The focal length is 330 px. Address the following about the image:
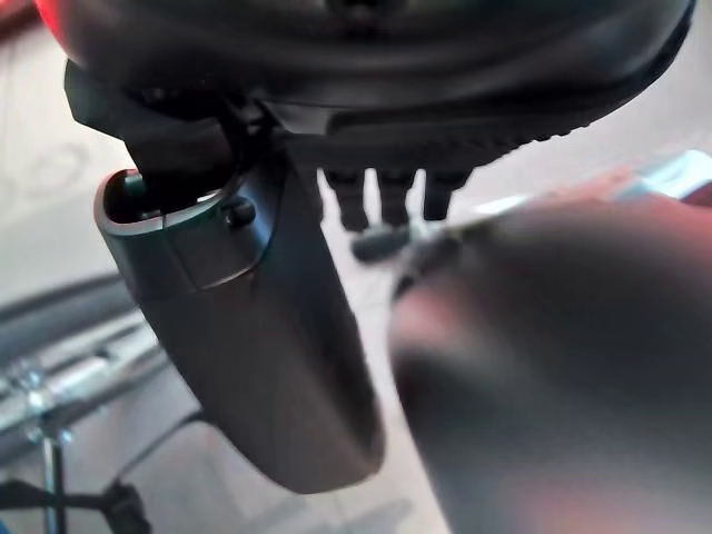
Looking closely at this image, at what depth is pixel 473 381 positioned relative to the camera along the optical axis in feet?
0.232

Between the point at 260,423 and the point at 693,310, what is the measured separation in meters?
0.114

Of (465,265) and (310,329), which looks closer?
(310,329)

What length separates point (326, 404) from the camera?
67 millimetres

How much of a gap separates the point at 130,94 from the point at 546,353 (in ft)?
0.272

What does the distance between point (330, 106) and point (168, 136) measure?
2.4 centimetres

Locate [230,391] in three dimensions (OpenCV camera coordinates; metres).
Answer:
(-0.023, 0.021, 0.062)

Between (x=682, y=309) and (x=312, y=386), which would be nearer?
(x=312, y=386)

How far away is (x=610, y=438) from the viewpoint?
0.262 ft

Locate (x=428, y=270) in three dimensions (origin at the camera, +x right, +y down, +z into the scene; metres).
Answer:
(0.020, -0.002, 0.091)

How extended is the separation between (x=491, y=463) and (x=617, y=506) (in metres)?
0.027

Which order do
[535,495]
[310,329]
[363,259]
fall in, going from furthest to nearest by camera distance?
[363,259]
[535,495]
[310,329]

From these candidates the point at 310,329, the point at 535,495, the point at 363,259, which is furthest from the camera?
the point at 363,259

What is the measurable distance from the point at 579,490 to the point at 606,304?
1.77 inches

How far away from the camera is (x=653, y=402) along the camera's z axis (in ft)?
0.267

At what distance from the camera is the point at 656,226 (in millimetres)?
106

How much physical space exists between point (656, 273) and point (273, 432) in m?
0.112

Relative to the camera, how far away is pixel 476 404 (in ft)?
0.225

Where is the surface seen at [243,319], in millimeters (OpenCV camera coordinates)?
(-19, 7, 56)

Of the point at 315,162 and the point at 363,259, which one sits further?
the point at 363,259

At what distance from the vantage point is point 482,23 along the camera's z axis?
4.3cm

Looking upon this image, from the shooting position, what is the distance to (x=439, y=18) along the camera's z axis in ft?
0.136

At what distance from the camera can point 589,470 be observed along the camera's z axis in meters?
0.079
